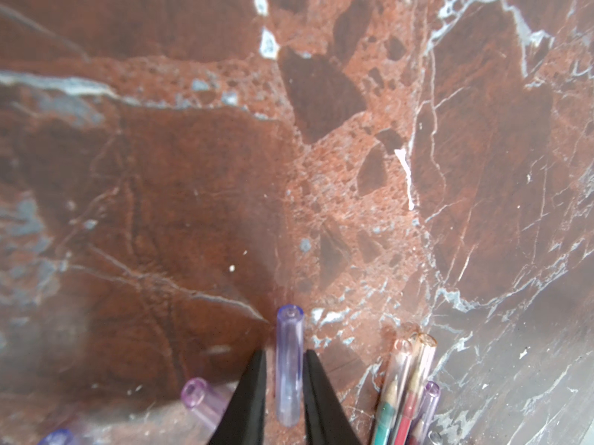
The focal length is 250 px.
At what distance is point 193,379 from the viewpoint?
8.5cm

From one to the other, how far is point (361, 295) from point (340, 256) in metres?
0.02

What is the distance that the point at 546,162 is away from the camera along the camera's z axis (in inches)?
5.96

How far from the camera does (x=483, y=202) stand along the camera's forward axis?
0.13m

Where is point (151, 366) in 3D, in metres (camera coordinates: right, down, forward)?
(-0.046, 0.043, 0.077)

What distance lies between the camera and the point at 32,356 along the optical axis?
0.202 ft

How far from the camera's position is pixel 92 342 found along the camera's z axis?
2.65 inches

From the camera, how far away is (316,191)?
8.7 centimetres

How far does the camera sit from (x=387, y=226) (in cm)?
10.7

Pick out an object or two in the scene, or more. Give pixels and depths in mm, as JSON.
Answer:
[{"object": "loose violet cover", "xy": [290, 330], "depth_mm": 93}]

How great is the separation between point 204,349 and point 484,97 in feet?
0.49

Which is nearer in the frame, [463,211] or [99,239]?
[99,239]

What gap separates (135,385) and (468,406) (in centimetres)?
23.8

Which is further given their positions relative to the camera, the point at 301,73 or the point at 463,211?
the point at 463,211

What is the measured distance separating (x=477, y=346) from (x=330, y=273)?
0.15m

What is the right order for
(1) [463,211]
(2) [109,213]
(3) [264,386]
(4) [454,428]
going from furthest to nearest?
(4) [454,428]
(1) [463,211]
(3) [264,386]
(2) [109,213]

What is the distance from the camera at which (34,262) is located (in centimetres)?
5.7

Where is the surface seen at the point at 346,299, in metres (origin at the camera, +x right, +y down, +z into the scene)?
(0.021, 0.031, 0.108)
